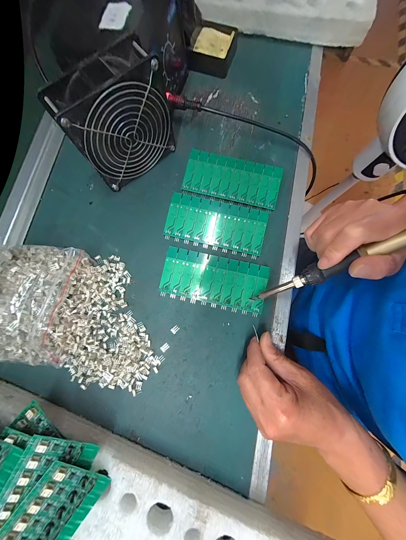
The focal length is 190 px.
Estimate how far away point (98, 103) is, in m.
0.22
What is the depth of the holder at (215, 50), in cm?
31.9
